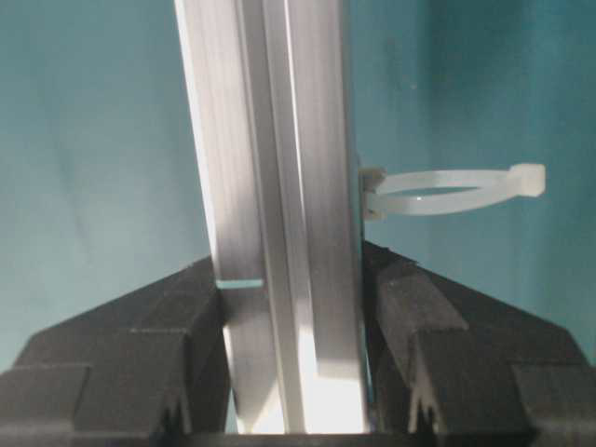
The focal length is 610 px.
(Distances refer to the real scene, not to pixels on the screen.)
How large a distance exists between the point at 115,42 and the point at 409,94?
0.510 feet

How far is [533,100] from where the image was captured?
30.7 centimetres

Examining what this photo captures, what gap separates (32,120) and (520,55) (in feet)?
0.871

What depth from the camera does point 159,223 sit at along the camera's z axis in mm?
365

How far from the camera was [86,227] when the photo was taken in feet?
1.223

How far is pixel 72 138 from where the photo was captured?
0.347 metres

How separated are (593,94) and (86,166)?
0.910ft

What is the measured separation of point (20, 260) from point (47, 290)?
2.5 centimetres

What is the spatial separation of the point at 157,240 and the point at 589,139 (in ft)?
0.812

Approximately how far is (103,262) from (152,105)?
109 mm

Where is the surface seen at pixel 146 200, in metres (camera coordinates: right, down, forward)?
(-0.087, -0.019, 0.359)

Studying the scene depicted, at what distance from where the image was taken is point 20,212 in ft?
1.221

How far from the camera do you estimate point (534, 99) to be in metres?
0.306

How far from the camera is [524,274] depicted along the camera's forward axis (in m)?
0.346

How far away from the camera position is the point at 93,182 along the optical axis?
0.359 m

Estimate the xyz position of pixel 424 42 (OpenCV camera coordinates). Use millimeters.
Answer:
(64, -94, 298)

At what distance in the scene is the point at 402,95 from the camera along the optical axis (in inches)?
12.30

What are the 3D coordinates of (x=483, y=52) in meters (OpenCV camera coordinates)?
(0.093, -0.088, 0.296)
